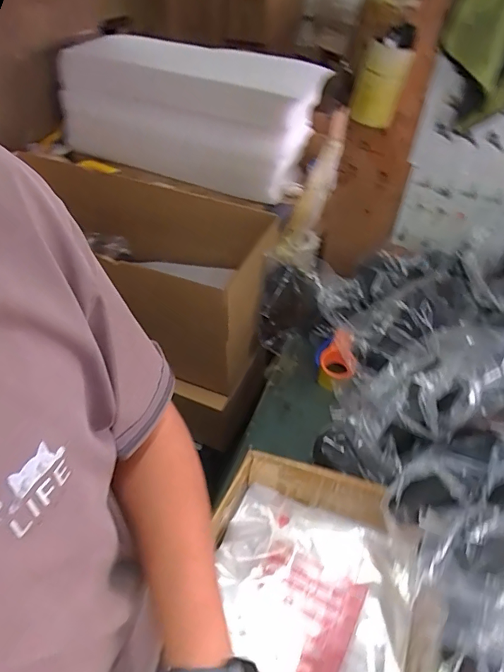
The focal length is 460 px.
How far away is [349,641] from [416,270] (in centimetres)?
73.0

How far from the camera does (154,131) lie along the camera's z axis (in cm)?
141.1

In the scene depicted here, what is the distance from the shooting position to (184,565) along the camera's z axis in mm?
389

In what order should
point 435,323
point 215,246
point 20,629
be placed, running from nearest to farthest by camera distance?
point 20,629
point 435,323
point 215,246

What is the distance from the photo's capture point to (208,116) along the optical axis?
1.329 m

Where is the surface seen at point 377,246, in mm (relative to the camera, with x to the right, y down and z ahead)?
(315, -226, 1145)

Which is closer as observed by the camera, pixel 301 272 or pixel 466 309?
pixel 466 309

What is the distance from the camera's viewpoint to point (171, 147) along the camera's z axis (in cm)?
142.5

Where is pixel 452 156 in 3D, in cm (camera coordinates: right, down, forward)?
(41.0, -36.6, 93.0)

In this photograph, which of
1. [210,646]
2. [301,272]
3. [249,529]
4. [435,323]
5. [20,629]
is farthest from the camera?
[301,272]

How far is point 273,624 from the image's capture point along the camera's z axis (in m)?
0.667

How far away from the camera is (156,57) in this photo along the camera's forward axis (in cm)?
142.4

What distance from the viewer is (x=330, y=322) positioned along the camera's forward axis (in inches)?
42.04

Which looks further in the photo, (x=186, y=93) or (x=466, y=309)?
(x=186, y=93)

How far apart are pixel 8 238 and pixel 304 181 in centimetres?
136.6

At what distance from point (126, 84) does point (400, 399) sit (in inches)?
48.39

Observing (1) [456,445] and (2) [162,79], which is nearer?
(1) [456,445]

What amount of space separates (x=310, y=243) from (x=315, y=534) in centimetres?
73.9

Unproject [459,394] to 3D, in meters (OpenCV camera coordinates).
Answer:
(0.271, 0.076, 0.598)

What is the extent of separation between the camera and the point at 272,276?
1120 mm

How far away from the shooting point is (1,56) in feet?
4.491

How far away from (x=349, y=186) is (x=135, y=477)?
36.53 inches

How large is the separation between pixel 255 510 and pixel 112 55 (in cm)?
137.4
